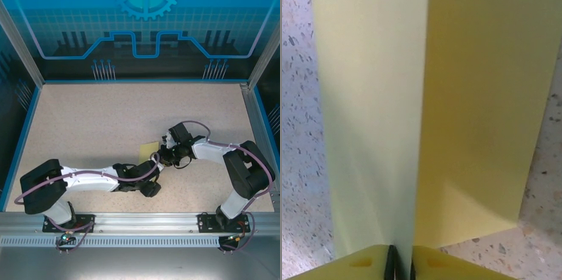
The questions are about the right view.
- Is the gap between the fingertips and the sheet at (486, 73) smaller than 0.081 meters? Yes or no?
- Yes.
